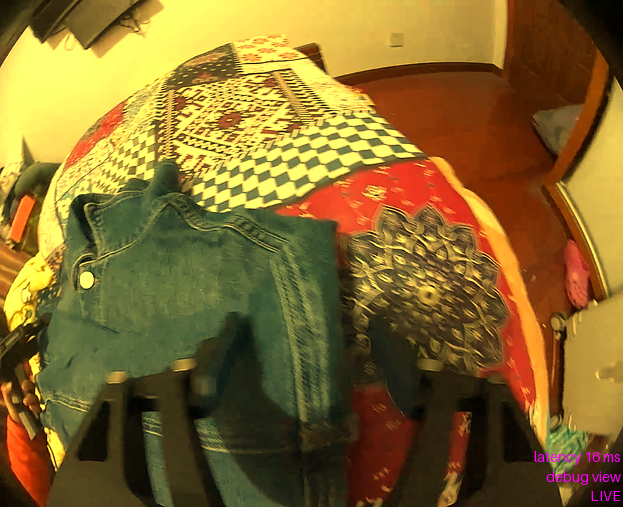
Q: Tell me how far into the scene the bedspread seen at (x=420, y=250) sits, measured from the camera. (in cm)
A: 12.8
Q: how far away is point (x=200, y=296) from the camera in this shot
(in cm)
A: 14.4
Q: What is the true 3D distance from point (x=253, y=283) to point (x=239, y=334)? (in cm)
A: 4.0
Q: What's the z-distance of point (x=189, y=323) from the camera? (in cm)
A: 13.7
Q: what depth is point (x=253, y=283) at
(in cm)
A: 13.8
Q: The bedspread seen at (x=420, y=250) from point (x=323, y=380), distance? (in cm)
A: 9.0
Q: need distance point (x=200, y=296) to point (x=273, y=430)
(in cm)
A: 9.5
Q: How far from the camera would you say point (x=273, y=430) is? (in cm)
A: 8.4
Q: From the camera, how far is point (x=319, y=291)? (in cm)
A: 10.1
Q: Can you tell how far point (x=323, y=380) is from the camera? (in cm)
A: 8.7
